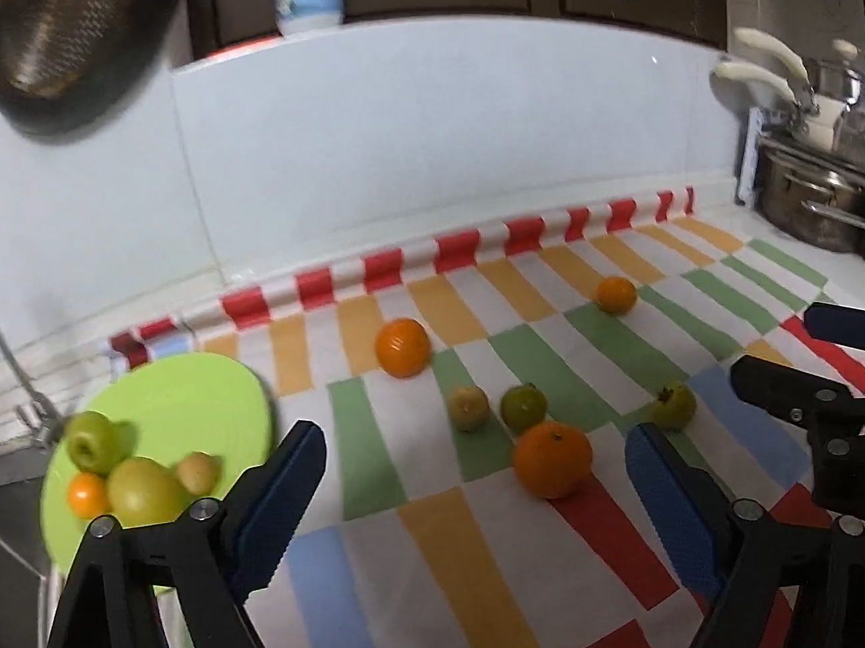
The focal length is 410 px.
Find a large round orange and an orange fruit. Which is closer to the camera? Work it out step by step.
Large round orange: pixel (552, 455), depth ≈ 19.1 cm
Orange fruit: pixel (404, 346), depth ≈ 27.2 cm
Comparison: 19.1 < 27.2
Closer to the camera: large round orange
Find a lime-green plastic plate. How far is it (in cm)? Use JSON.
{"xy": [181, 403], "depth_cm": 25.9}
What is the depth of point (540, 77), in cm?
36.1
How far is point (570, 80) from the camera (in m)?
0.374
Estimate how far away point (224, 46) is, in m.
0.277
